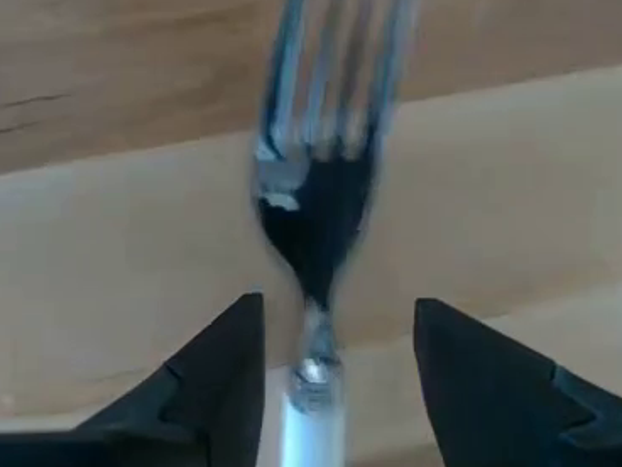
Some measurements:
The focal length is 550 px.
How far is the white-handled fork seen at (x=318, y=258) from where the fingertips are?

1.5 centimeters

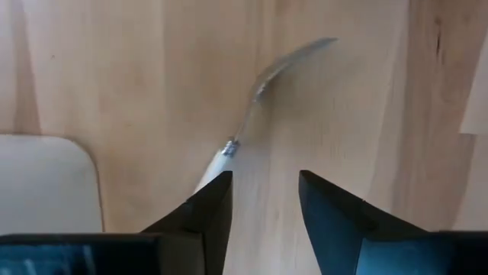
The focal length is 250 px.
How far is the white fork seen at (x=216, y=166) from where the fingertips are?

5.6 centimeters

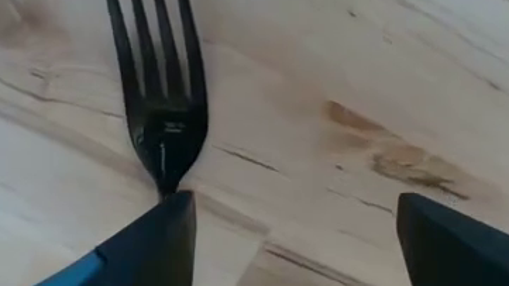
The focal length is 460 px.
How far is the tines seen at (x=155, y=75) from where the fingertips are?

5.8 centimeters

